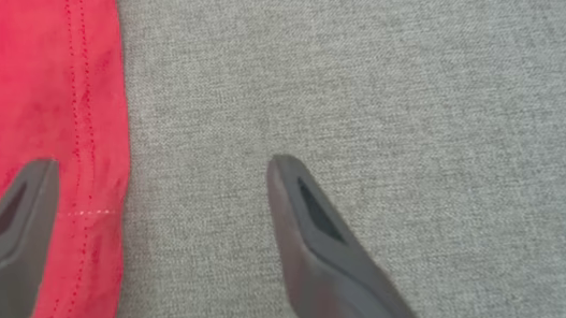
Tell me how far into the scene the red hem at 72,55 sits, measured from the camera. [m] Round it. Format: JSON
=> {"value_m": 0.17}
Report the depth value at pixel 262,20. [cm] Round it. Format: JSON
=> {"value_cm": 18}
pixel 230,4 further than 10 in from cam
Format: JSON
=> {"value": false}
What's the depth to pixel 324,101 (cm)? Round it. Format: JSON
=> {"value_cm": 17}
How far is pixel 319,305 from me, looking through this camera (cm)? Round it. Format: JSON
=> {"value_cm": 8}
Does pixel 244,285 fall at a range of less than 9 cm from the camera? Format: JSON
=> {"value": false}
